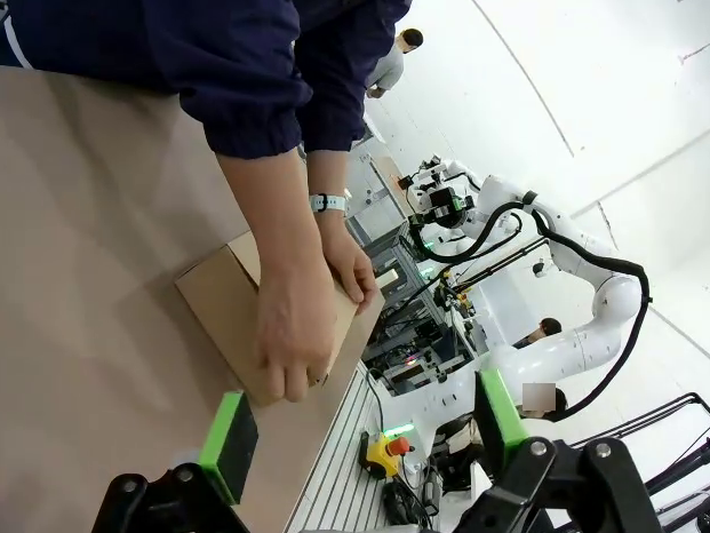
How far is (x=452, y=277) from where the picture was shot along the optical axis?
10.352 ft

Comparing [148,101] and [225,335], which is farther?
[148,101]

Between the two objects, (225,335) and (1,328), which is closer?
(1,328)

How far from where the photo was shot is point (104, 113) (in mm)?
439

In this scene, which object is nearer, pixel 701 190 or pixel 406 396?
pixel 406 396

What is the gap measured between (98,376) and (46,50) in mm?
433

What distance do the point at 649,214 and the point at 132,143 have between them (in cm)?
453.0

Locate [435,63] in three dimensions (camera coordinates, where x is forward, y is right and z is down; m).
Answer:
(3.856, 0.819, -2.084)

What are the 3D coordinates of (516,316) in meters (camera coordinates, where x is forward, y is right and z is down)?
(2.561, 1.055, 0.323)

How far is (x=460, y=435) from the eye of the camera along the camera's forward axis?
8.424 feet

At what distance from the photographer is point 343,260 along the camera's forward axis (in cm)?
66.1

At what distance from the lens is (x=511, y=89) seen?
3704 mm

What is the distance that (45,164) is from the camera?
12.72 inches

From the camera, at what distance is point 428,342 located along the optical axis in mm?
2845

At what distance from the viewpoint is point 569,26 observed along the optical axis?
3327mm

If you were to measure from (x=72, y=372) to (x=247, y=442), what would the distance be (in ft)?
0.77

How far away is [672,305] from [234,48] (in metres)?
4.34
